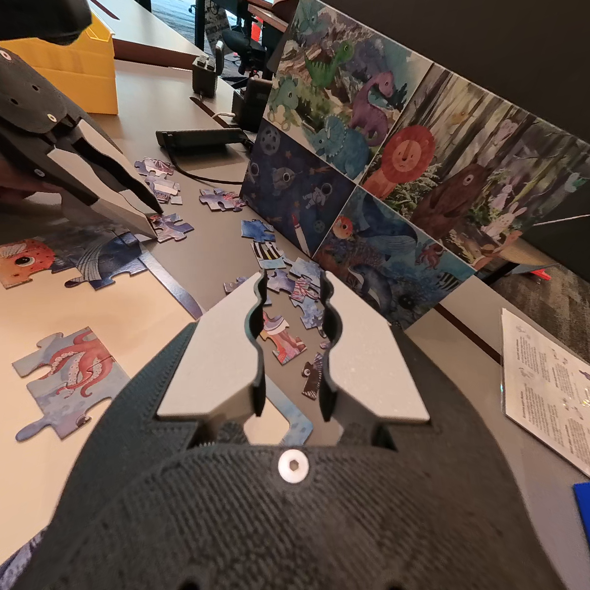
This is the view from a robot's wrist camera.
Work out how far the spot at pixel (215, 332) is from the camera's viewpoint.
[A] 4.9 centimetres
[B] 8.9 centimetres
B
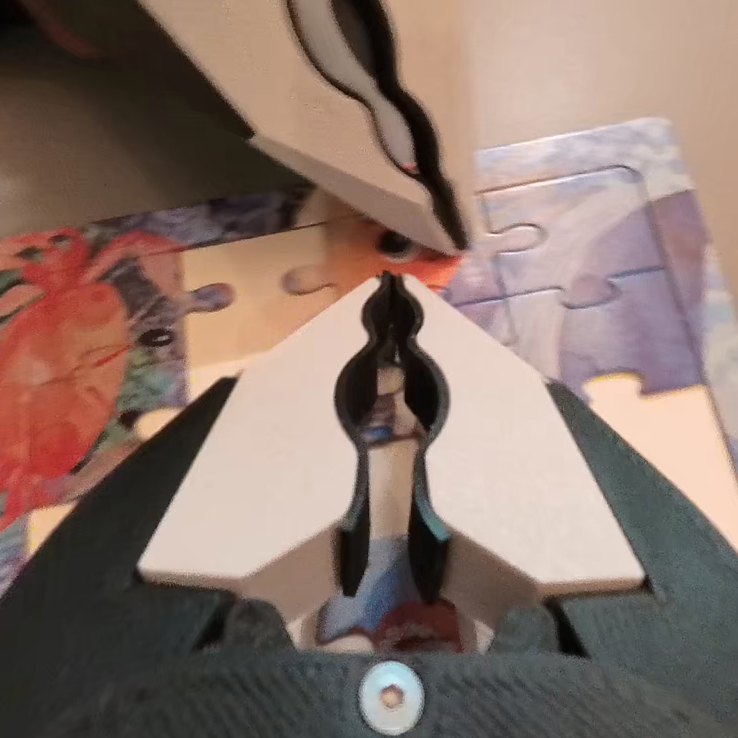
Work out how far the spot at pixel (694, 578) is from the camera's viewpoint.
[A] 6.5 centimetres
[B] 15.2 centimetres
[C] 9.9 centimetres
A
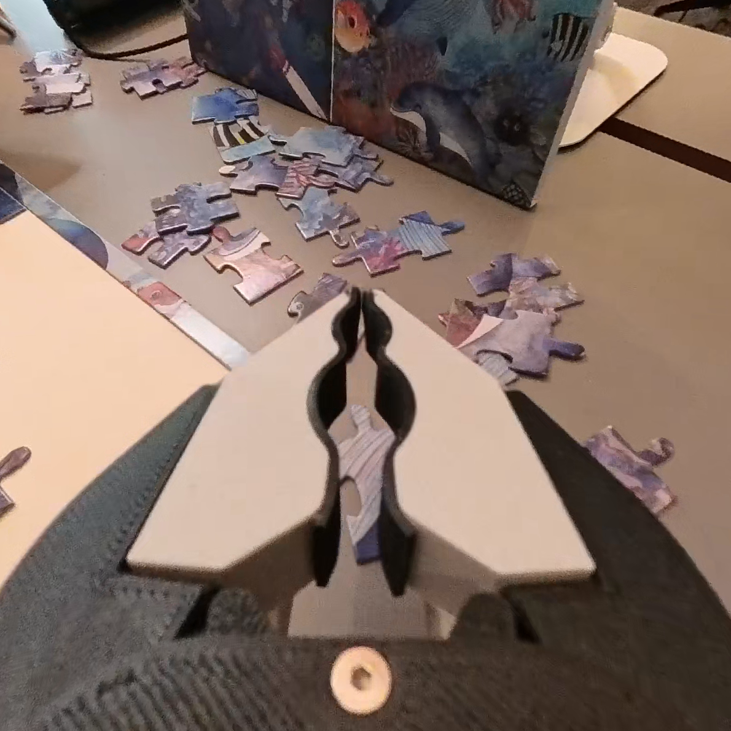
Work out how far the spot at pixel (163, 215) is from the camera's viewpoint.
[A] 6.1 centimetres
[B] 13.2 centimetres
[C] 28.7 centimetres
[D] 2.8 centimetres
C
